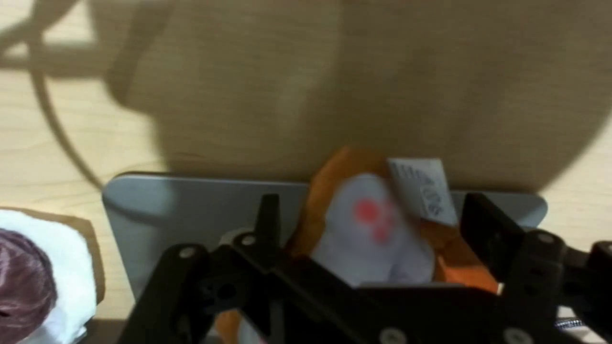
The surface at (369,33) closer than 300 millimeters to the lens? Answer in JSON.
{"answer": true}
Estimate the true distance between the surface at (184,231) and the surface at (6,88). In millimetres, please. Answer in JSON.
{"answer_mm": 100}
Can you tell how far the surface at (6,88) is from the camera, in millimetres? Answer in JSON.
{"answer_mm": 144}
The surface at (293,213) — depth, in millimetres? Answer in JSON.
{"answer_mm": 193}
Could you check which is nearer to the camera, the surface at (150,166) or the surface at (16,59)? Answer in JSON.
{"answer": "surface at (16,59)"}
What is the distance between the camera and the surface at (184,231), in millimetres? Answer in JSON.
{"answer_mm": 194}
